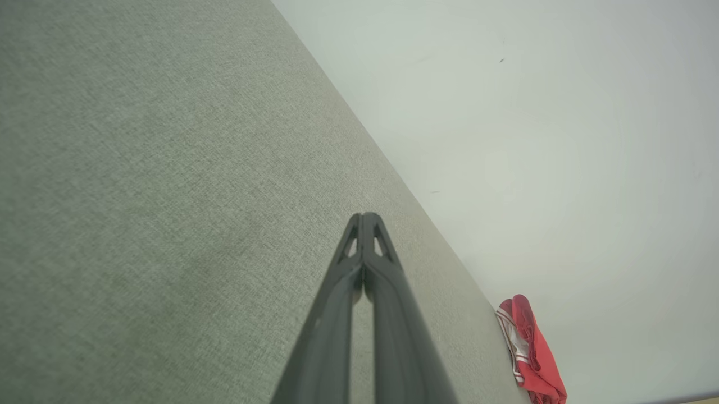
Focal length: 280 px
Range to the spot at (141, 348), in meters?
0.114 meters
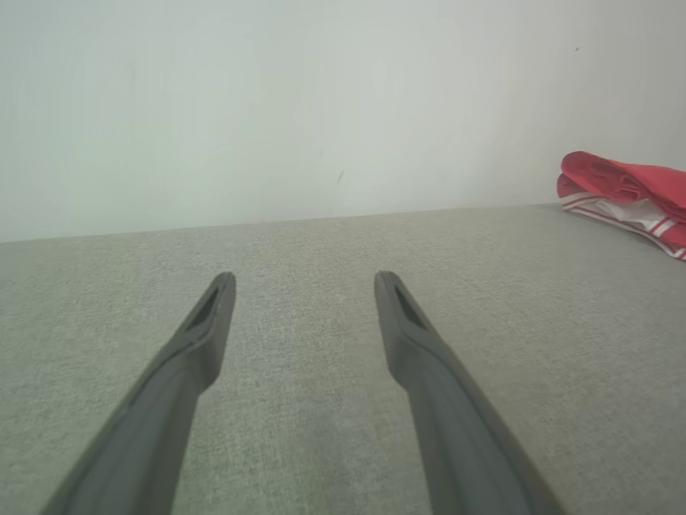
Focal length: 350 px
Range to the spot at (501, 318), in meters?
0.243 meters
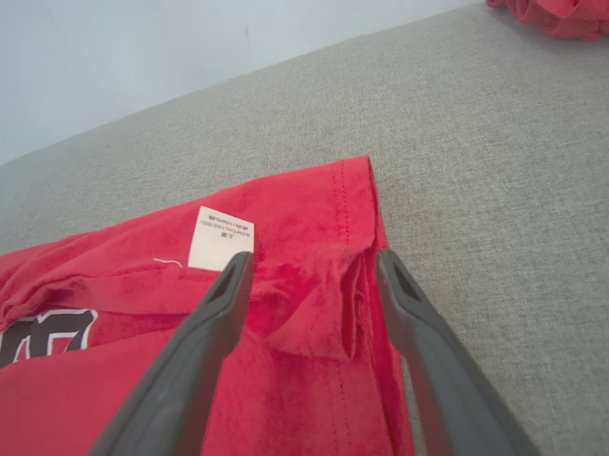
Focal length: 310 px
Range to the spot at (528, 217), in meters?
0.129 meters
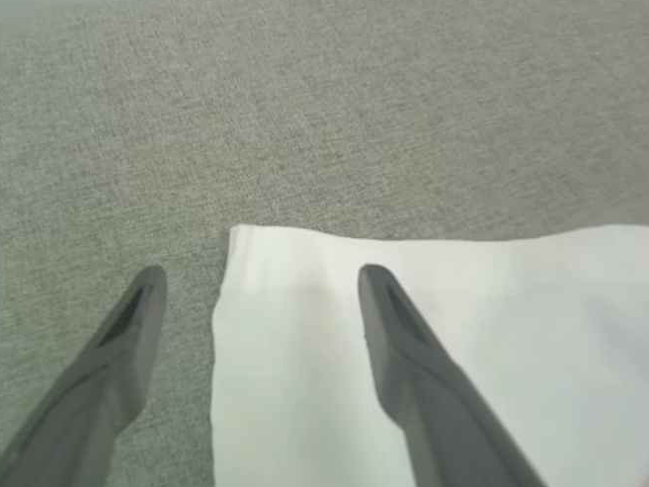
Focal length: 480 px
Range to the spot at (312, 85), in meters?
0.175 meters
